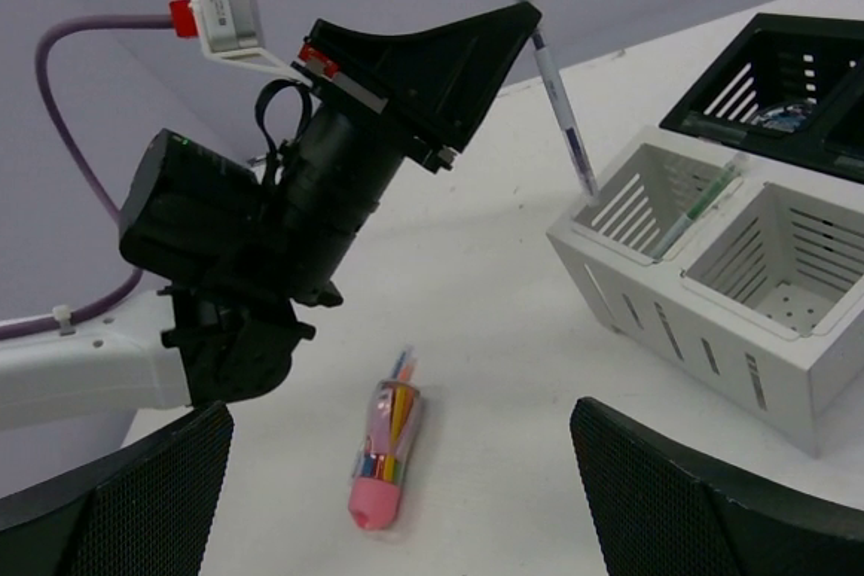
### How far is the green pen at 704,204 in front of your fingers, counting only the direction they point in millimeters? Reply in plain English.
In the pointing direction, the distance still to close between the jaws and the green pen at 704,204 is 217 mm.

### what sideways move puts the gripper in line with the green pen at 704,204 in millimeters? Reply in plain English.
Taken left-right from the claw, the green pen at 704,204 is located 191 mm right.

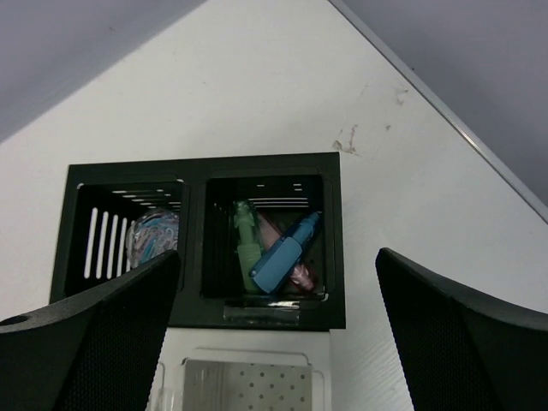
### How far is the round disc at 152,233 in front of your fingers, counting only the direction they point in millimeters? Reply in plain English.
In the pointing direction, the distance still to close between the jaws and the round disc at 152,233 is 80 mm.

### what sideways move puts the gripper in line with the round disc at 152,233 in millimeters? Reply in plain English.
Taken left-right from the claw, the round disc at 152,233 is located 104 mm left.

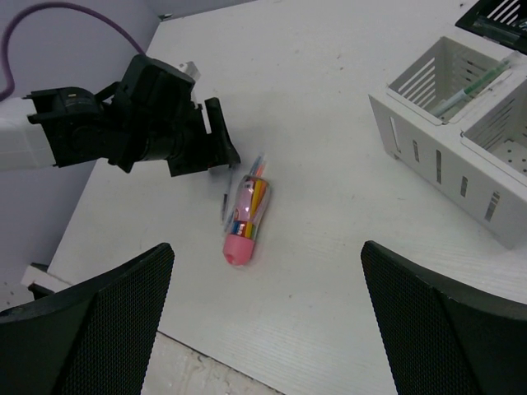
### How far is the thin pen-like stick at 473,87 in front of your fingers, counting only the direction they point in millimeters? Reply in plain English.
In the pointing direction, the distance still to close between the jaws and the thin pen-like stick at 473,87 is 202 mm.

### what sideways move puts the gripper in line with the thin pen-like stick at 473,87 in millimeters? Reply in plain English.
Taken left-right from the claw, the thin pen-like stick at 473,87 is located 198 mm right.

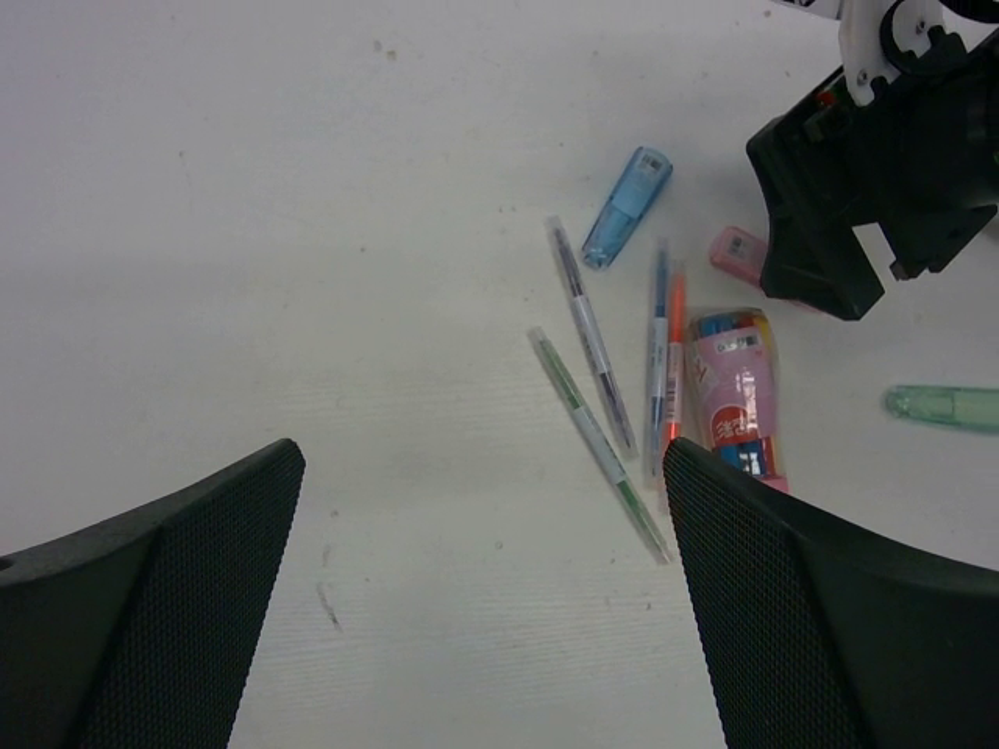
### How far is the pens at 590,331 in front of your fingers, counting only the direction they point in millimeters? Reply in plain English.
In the pointing direction, the distance still to close between the jaws and the pens at 590,331 is 179 mm.

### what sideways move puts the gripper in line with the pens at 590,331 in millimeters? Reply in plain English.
Taken left-right from the claw, the pens at 590,331 are located 57 mm right.

